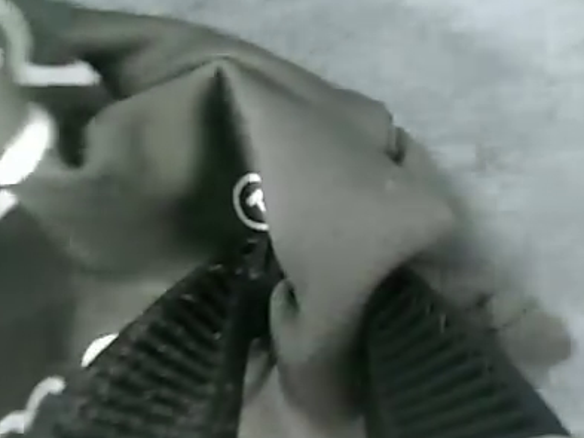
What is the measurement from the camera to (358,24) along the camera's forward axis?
0.423 ft

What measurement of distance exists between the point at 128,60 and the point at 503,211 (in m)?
0.081

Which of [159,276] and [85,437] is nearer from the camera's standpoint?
[85,437]

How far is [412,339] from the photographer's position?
0.350 feet

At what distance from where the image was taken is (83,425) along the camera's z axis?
0.289ft

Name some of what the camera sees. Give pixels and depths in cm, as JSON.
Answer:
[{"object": "dark grey cloth", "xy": [312, 165], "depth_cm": 11.6}]

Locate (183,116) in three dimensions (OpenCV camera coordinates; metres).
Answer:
(-0.020, -0.019, 0.123)

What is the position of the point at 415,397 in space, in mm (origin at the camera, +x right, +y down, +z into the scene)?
(17, 25, 96)

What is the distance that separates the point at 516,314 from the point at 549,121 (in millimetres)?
41

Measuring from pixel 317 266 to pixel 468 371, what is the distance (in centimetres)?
3.2

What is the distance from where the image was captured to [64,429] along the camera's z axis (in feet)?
0.287

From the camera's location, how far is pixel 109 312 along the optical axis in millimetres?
150

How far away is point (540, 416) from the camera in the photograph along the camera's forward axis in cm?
8.9

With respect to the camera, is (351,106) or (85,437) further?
(351,106)

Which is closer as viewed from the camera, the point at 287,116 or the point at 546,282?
the point at 287,116

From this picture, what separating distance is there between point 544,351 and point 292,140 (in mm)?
74

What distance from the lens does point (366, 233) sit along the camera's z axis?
0.382ft

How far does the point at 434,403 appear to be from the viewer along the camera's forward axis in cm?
9.4
